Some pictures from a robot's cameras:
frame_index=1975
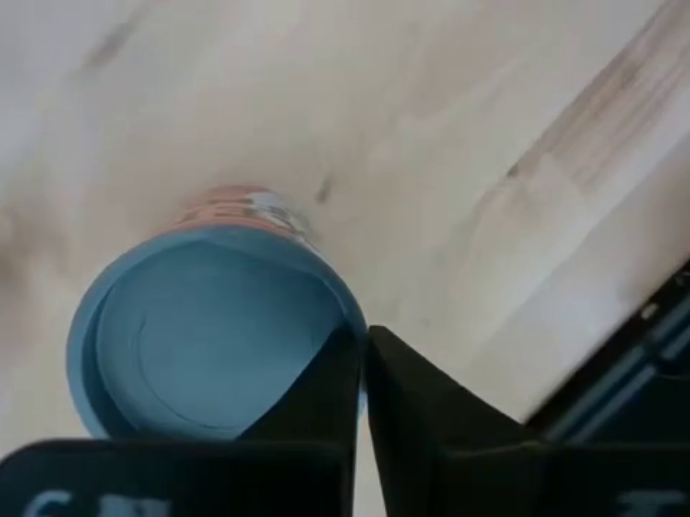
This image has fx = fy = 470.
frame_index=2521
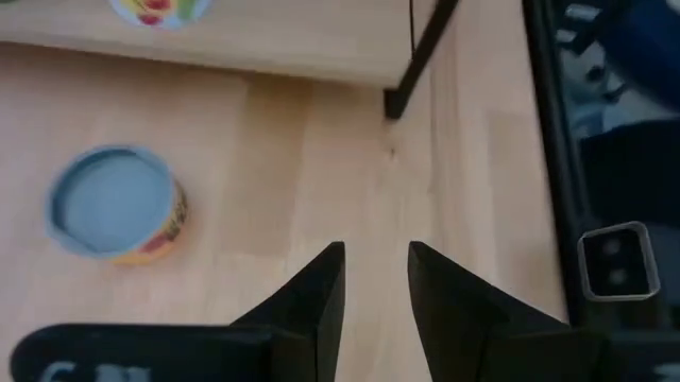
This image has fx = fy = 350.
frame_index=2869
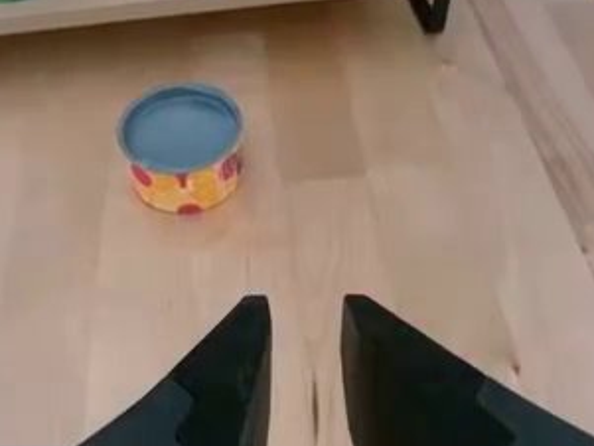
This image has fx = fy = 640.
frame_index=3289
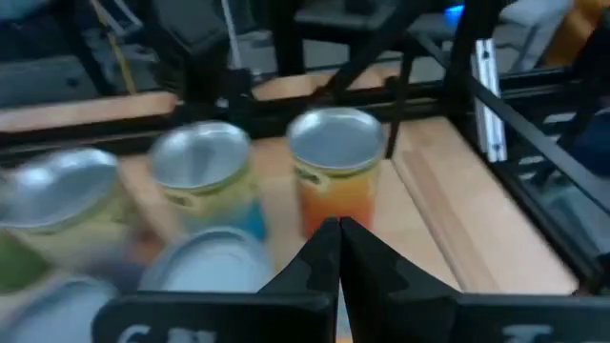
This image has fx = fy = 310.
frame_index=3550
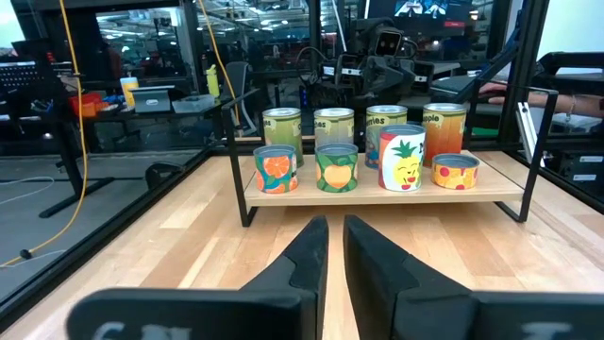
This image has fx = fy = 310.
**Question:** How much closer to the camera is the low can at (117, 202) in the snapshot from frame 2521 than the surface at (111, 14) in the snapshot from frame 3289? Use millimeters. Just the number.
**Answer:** 1957

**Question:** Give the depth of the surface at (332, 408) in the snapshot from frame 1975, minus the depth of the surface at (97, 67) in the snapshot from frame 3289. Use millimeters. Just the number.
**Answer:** -1712

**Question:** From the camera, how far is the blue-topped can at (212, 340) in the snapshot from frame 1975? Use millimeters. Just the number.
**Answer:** 116

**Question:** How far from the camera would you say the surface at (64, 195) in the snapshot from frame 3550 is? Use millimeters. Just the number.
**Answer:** 2821

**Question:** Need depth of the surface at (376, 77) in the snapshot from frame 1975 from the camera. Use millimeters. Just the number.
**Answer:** 171

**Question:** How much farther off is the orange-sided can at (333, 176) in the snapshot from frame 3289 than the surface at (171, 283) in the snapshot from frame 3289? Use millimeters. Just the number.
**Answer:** 36

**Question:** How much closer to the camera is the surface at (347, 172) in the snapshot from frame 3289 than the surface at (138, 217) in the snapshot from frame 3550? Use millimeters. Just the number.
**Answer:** 316

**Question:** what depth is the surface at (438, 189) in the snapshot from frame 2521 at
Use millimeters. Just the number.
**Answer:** 254

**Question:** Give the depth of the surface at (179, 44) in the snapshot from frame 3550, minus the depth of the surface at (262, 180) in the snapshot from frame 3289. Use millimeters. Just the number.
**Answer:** 3146

